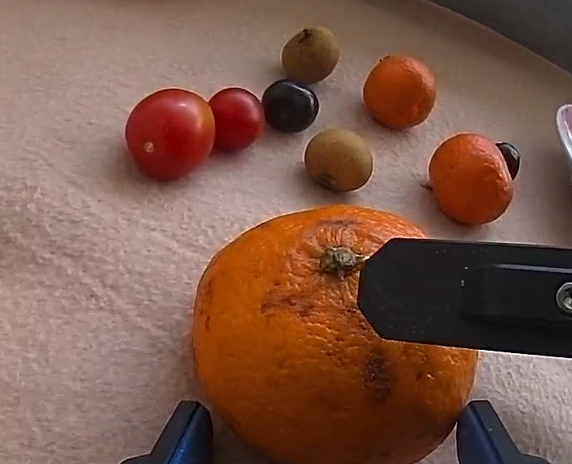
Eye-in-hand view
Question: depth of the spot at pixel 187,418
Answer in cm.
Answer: 10.6

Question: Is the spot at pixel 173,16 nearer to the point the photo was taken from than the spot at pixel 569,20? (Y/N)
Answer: Y

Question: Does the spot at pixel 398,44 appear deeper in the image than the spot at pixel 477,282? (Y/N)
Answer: Y

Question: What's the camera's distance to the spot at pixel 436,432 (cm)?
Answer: 10.3

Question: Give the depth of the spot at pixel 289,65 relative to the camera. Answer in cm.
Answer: 24.1

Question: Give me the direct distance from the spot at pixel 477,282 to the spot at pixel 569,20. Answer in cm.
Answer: 38.6

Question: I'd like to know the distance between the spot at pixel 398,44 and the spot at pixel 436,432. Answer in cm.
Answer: 27.6

